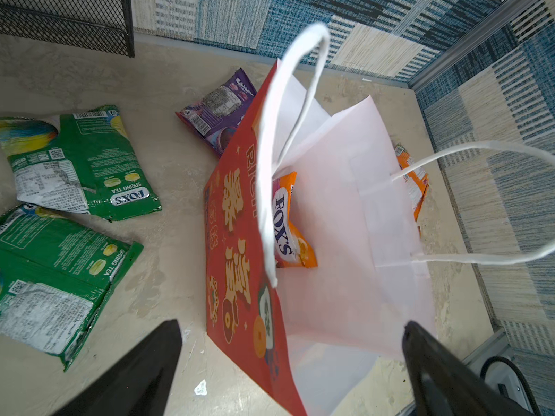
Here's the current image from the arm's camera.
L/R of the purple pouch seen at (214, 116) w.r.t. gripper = left
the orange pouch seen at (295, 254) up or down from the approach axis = down
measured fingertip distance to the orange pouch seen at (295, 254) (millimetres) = 198
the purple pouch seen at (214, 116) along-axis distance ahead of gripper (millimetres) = 358
